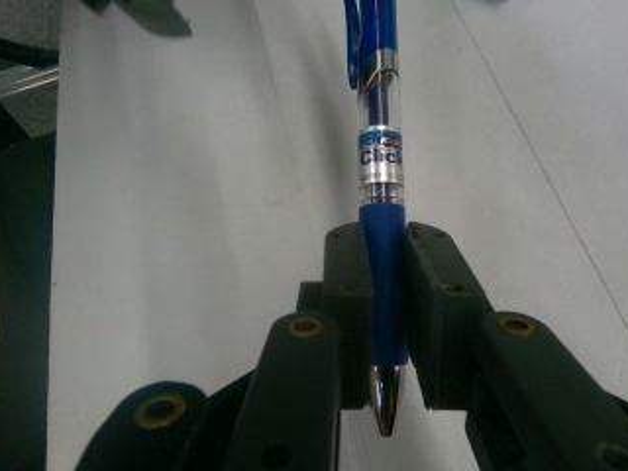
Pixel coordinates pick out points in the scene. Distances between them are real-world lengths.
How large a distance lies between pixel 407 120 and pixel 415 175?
2.7 centimetres

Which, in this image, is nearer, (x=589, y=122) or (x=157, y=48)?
(x=589, y=122)

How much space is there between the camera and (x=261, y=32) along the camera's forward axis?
0.212 m

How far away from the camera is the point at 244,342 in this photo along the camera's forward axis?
0.155 m

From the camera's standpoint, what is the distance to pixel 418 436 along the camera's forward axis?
13.2 cm

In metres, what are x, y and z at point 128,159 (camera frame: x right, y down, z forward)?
(-0.083, -0.034, 0.198)

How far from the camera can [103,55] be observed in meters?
0.226

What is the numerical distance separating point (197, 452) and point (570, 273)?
135mm

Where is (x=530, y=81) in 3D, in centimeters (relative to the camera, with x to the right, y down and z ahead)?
(9.1, -6.4, 17.1)

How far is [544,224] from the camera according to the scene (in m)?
0.148

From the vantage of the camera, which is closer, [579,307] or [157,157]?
[579,307]

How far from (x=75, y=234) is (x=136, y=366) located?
0.066 m

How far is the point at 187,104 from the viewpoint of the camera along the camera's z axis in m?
0.203

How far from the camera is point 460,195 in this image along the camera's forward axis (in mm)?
159

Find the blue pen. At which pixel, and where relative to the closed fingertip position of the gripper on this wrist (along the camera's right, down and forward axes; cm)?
[381,167], offset (-0.3, -2.1, -2.1)

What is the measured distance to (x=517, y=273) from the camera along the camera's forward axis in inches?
5.66

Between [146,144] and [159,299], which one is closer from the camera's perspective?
[159,299]

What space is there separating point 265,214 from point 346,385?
108 mm
